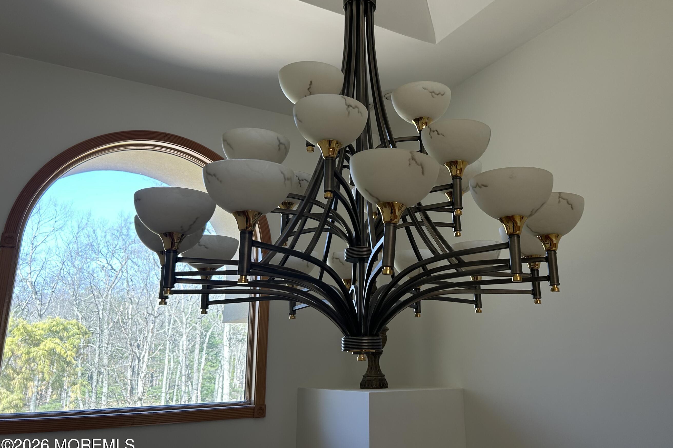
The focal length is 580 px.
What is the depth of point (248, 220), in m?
1.330
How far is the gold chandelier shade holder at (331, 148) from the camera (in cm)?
148.8
